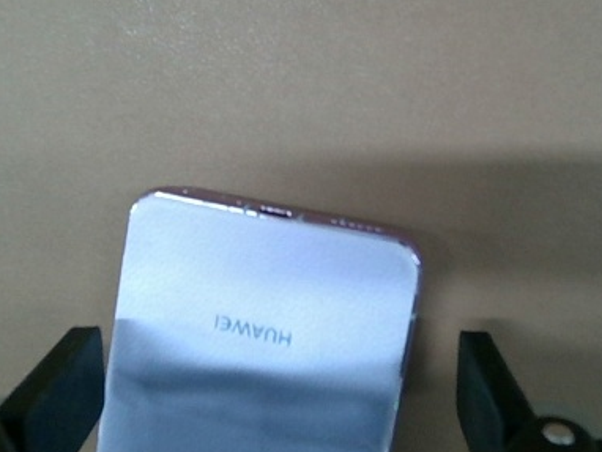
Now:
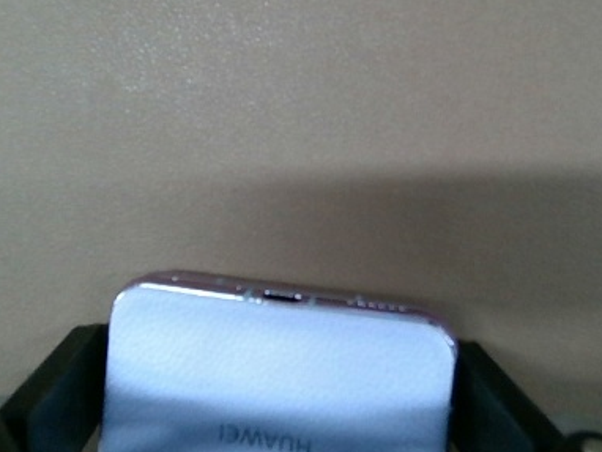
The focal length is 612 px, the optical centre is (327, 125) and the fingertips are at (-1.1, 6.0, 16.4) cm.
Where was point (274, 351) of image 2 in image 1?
[265, 257]
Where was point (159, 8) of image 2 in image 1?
out of view
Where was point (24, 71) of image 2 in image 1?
[39, 17]
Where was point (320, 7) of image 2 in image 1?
out of view
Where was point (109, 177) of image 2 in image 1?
[112, 110]
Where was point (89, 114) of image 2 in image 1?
[95, 55]
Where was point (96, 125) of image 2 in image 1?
[102, 65]
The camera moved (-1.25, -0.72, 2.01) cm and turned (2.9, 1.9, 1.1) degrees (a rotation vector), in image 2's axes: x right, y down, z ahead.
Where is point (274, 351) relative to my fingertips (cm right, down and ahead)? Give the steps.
In image 1: (265, 257)
Lens distortion: small
With the camera's turn undone = (265, 257) rotated by (-2.9, -1.9, -1.1) degrees = (246, 292)
Disparity in y = 292 - 351 = -59 px
Pixels from centre = 292 - 125 = 167 px
Depth = (focal length * move down - pixels from centre * move ahead) / disparity = (612 * (-0.72) - 167 * 2.01) / (-59) = (-440.64 - 335.67) / (-59) = -776.31 / (-59) = 13.2 cm
Right of the camera = (x - centre x) * depth / focal length = (274 - 327) * 13.2 / 612 = -1.1 cm
Down from the camera = (y - centre y) * depth / focal length = (351 - 125) * 13.2 / 612 = 4.9 cm
From the fingertips = (right, down, depth) - fingertips = (-1.1, 4.9, 13.2) - (-1.1, 6.0, 16.4) = (0.0, -1.1, -3.2) cm
Is that point where the fingertips would close? maybe
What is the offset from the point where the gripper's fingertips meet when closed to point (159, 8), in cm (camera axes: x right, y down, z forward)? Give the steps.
In image 1: out of view, so can't triangulate
Depth by eye ≈ 15.1 cm
Right of the camera = (x - centre x) * depth / focal length = (159 - 327) * 15.1 / 612 = -4.1 cm
Down from the camera = (y - centre y) * depth / focal length = (8 - 125) * 15.1 / 612 = -2.9 cm
From the fingertips = (right, down, depth) - fingertips = (-4.1, -2.9, 15.1) - (-1.1, 6.0, 16.4) = (-3.0, -8.9, -1.3) cm
Is that point where the fingertips would close? no
